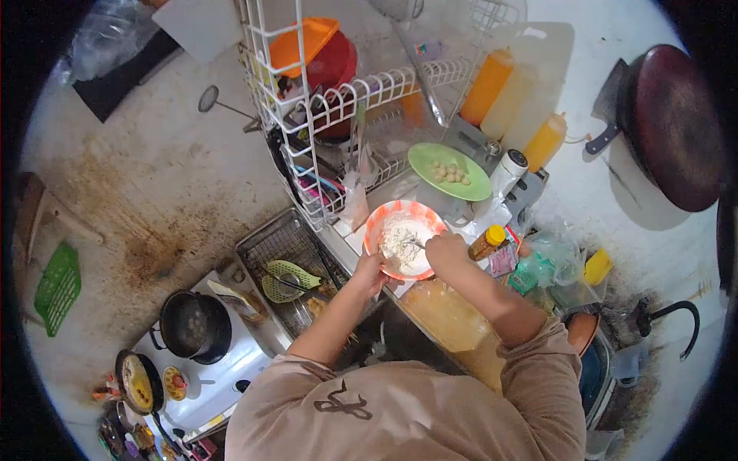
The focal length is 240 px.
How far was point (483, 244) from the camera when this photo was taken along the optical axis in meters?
0.511

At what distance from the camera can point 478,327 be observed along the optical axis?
470mm

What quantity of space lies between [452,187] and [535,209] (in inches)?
12.97

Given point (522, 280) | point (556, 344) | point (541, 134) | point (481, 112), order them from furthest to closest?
point (522, 280)
point (481, 112)
point (541, 134)
point (556, 344)

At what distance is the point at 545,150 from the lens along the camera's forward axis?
16.90 inches

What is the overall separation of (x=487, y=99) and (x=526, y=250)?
407 millimetres

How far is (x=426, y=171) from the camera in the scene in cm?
47.8

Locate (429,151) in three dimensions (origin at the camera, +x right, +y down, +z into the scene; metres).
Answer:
(0.128, -0.198, 0.512)

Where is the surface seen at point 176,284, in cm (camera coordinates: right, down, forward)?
(-68.9, 16.8, 59.3)

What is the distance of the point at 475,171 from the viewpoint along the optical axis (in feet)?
1.674

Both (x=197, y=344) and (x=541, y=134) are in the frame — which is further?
(x=197, y=344)

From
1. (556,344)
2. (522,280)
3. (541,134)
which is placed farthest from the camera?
(522,280)

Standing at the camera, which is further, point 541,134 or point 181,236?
point 181,236

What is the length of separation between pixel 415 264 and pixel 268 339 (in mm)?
521

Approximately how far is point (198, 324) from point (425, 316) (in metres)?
0.636

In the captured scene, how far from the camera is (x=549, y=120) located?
360mm

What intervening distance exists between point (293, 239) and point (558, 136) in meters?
0.858

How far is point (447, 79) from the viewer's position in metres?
0.406

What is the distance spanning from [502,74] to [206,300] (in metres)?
1.003

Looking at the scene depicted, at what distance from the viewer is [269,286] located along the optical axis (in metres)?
0.684

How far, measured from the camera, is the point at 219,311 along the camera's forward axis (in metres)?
0.571

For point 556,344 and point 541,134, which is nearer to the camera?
point 556,344

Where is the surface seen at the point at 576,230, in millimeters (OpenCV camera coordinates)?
(564, -17, 477)
